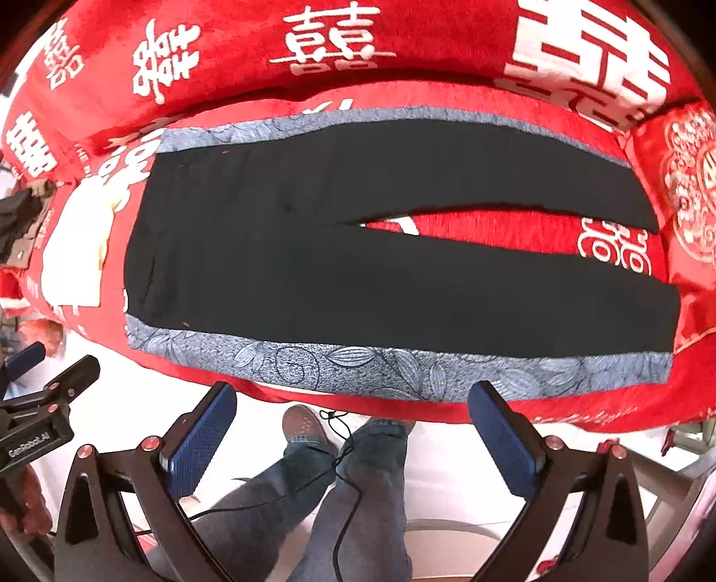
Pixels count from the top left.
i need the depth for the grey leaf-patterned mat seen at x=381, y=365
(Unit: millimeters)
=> 263 mm
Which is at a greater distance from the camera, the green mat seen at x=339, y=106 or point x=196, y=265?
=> no green mat in view
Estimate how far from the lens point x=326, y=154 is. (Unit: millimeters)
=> 309 mm
